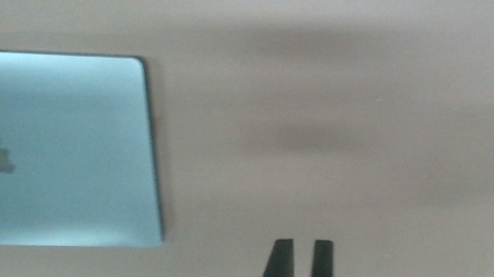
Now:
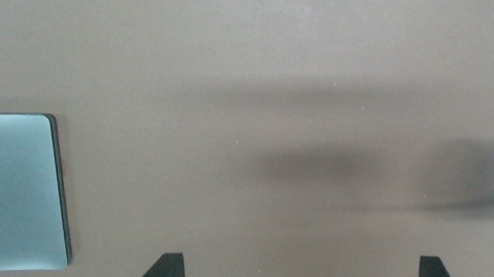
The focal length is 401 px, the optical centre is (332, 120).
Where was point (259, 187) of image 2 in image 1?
[399, 158]
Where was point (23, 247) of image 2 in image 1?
[109, 219]
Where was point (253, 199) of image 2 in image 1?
[390, 171]
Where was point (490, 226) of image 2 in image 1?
out of view
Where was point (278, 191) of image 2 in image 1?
[423, 162]
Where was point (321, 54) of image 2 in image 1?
out of view
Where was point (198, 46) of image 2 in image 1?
out of view
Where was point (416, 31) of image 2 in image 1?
out of view
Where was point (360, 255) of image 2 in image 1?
out of view
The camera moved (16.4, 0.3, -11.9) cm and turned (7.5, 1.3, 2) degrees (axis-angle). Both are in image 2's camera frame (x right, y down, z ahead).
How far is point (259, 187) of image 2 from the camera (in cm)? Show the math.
In image 1: (399, 158)
Lens distortion: small
Without the rotation = (399, 158) rotated by (-7.5, -1.3, -2) degrees = (393, 209)
Disparity in x = 393 - 259 = 134 px
Pixels from centre = 393 - 332 = 61 px
Depth = (focal length * move right - pixels from centre * move ahead) / disparity = (401 * 16.4 - 61 * (-11.9)) / 134 = (6576.4 - (-725.9)) / 134 = 7302.3 / 134 = 54.5 cm
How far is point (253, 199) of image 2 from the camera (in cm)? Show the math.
In image 1: (390, 171)
Lens distortion: small
Without the rotation = (390, 171) rotated by (-7.5, -1.3, -2) degrees = (385, 223)
Disparity in x = 385 - 253 = 132 px
Pixels from centre = 385 - 332 = 53 px
Depth = (focal length * move right - pixels from centre * move ahead) / disparity = (401 * 16.4 - 53 * (-11.9)) / 132 = (6576.4 - (-630.7)) / 132 = 7207.1 / 132 = 54.6 cm
